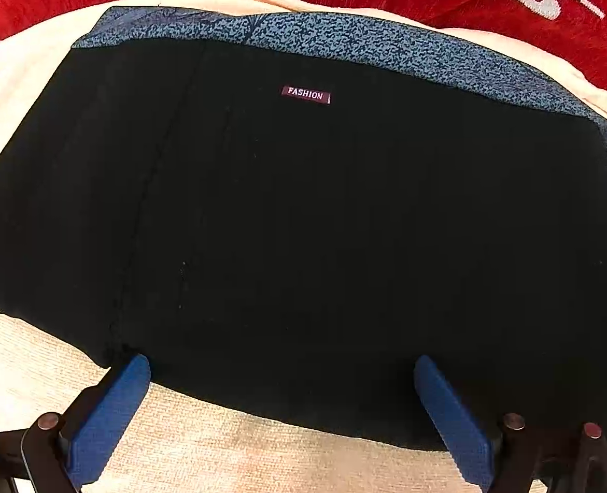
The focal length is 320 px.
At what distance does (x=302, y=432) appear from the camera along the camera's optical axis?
0.366ft

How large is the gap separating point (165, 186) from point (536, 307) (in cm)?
16.6

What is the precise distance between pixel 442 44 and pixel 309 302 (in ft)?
0.501

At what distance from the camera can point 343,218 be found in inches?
4.68

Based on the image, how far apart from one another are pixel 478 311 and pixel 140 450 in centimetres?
15.0

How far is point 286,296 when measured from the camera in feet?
0.361

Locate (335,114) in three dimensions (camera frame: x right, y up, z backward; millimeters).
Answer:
(15, 60, -135)

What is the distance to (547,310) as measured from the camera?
110mm

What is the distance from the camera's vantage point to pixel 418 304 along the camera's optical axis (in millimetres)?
111

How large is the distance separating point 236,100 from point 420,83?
92mm

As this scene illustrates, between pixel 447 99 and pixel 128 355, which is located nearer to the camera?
pixel 128 355

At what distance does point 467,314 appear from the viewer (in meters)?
0.110

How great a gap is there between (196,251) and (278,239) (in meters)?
0.031

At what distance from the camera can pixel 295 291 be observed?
111mm

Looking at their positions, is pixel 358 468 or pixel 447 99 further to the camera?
pixel 447 99

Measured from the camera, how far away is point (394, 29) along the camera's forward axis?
0.449 ft

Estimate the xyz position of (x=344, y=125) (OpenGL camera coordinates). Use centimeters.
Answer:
(1.9, 5.4, -13.4)

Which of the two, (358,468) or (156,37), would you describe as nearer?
(358,468)

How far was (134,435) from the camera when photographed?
0.102 metres

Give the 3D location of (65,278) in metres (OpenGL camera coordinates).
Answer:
(-0.097, -0.012, -0.104)

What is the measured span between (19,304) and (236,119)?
0.132 m
